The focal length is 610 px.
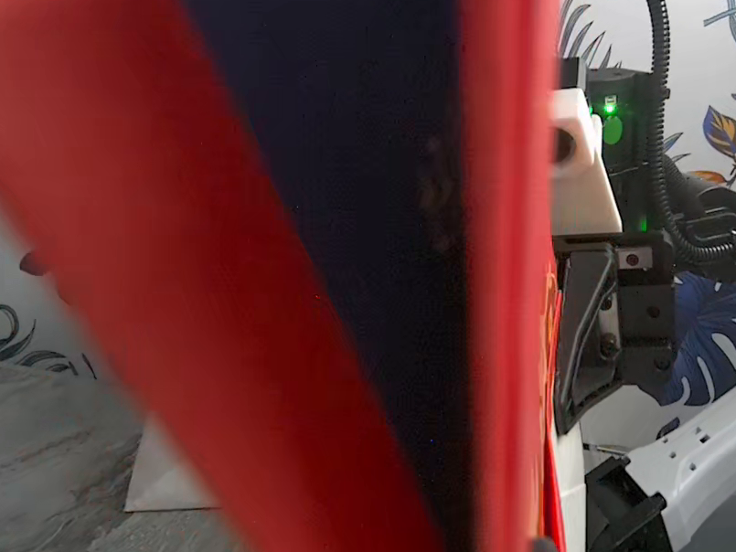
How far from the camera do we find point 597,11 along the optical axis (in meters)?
0.629

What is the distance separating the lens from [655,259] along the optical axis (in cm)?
27.5

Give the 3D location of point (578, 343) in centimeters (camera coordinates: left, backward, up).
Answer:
(-9.9, -27.8, -3.0)

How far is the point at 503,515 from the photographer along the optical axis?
72 millimetres

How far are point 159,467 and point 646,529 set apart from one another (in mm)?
440

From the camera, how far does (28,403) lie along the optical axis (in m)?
0.786

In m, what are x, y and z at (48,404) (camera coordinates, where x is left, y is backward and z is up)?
(0.331, -0.788, -0.126)

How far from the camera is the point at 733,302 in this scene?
69.0 centimetres

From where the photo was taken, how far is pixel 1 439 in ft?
2.377

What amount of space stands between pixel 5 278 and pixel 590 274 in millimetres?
838

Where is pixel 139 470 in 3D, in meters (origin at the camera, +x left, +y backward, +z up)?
(0.194, -0.640, -0.162)

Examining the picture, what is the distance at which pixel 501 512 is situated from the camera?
7.2 centimetres

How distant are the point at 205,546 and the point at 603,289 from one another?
463mm

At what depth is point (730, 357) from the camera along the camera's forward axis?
0.712 meters

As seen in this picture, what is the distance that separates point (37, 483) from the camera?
26.26 inches
